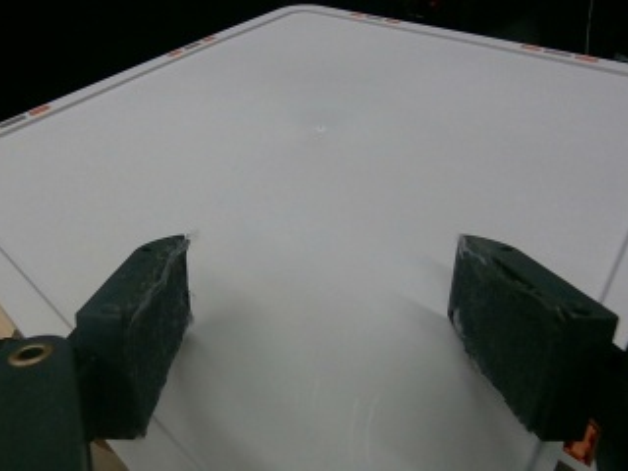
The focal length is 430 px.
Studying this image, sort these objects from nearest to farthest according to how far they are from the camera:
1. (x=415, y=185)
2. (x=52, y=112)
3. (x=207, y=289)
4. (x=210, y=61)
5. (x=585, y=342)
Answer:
(x=585, y=342)
(x=207, y=289)
(x=415, y=185)
(x=52, y=112)
(x=210, y=61)

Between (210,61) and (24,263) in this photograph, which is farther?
(210,61)

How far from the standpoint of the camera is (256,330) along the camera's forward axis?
9.2 cm

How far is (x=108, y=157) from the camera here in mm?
167

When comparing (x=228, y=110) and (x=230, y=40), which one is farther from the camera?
(x=230, y=40)

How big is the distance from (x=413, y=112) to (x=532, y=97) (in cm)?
5.7

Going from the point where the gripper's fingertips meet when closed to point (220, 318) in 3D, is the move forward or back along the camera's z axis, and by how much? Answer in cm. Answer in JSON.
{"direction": "back", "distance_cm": 1.9}

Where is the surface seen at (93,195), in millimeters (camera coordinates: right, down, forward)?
(-80, -15, 149)

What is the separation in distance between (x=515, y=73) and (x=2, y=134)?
0.245m

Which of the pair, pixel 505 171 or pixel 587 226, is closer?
pixel 587 226

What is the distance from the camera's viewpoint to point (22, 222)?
0.137 m

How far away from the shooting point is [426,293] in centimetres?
9.9

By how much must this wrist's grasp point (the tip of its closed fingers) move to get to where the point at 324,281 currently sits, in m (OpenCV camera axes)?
(0.003, 0.007, 0.009)

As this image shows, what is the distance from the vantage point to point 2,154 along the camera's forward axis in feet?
0.554

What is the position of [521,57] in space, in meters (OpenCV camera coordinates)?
(0.110, -0.095, 0.234)

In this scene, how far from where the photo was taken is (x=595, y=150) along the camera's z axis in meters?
0.168

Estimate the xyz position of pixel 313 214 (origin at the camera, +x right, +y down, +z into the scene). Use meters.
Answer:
(-0.001, -0.007, 0.142)

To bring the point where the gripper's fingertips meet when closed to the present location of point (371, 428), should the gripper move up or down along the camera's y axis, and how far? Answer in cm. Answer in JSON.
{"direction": "down", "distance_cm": 2.9}

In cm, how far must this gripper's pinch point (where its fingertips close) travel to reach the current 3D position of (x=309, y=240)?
2.1

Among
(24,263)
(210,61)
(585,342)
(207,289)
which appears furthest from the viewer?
(210,61)

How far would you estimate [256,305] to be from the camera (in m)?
0.101

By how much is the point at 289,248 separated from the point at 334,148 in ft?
0.193

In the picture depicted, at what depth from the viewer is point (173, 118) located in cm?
19.0

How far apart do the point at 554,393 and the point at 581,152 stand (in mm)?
128

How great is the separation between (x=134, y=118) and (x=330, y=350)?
14.8 cm

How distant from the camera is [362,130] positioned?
0.181 meters

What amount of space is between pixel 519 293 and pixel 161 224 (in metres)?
0.104
